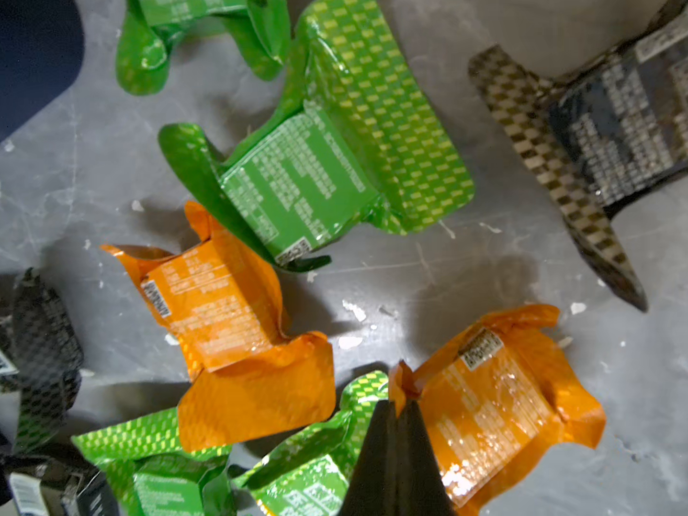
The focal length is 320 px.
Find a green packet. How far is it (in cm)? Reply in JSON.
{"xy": [350, 156], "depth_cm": 9.7}
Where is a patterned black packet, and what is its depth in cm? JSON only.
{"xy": [659, 113], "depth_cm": 8.2}
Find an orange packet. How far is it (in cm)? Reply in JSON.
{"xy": [500, 394], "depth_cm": 9.0}
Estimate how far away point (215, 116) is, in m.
0.115
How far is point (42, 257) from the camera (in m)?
0.141
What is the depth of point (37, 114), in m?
0.123
